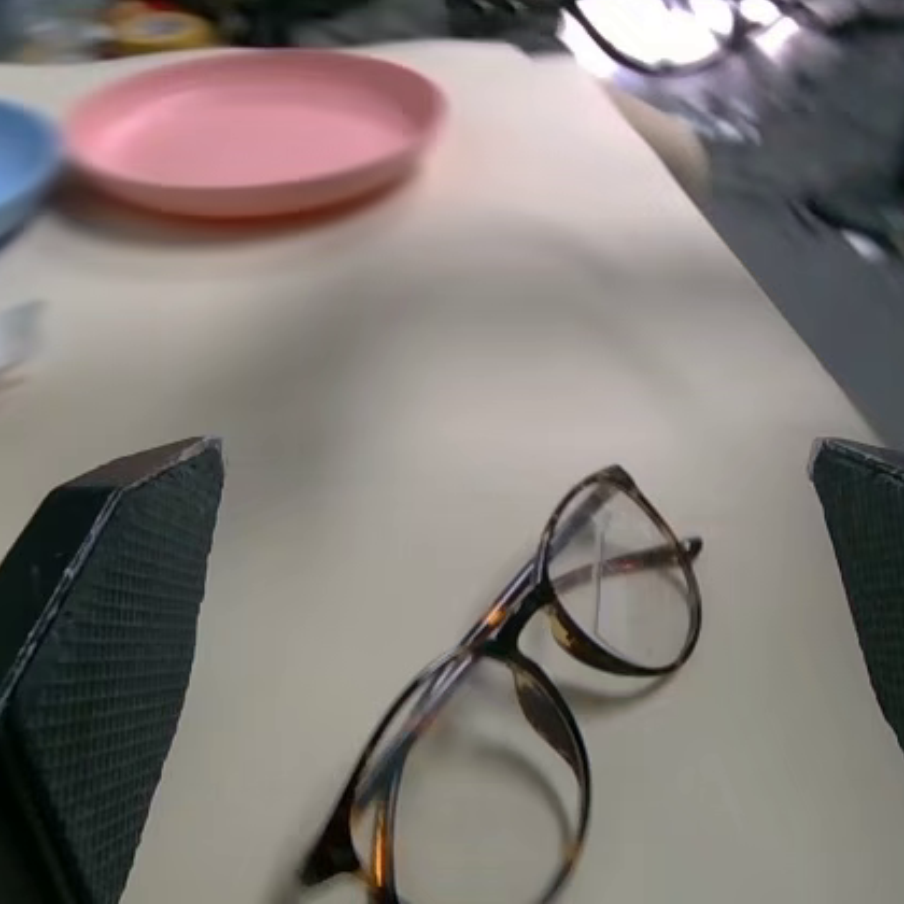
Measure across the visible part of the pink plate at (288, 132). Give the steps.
Real size: about 18.2 cm
Edges: (69, 147), (441, 122)
Size in the image = sqrt((441 - 69)^2 + (147 - 122)^2) = 373 px
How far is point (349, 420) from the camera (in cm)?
26.9
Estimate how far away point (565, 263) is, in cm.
35.1
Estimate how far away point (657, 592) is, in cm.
21.1
